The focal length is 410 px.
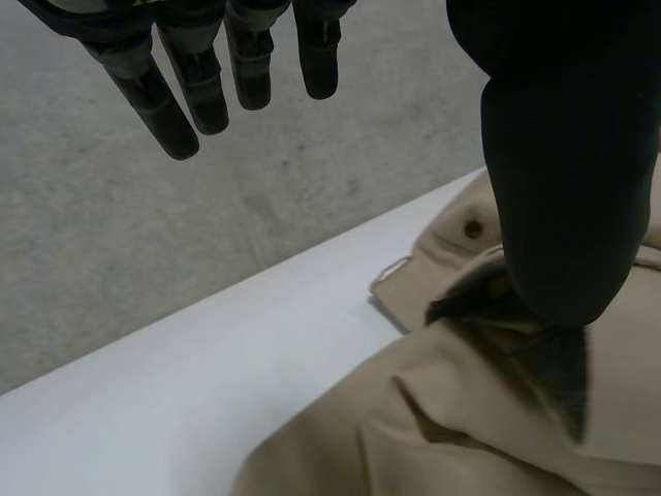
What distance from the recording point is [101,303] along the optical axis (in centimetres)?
57.2

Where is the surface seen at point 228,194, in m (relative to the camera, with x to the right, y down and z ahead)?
(-0.162, -0.089, 0.639)

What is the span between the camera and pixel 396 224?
0.673 m

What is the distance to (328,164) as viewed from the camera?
714mm

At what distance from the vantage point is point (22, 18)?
0.494m

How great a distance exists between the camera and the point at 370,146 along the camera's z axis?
29.47 inches

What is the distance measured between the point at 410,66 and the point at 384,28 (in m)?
0.084

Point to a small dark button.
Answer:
[474,228]

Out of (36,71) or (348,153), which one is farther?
(348,153)

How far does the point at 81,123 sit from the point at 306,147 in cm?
32.9

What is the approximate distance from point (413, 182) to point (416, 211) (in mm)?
117

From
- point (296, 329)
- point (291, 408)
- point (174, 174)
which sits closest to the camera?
point (291, 408)

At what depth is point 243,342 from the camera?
0.448 m

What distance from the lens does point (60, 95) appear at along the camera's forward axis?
20.47 inches

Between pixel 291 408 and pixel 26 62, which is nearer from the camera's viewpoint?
pixel 291 408

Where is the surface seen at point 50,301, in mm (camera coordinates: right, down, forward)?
(-379, 67, 542)

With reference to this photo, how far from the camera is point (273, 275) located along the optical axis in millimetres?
639

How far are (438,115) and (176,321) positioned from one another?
623 millimetres
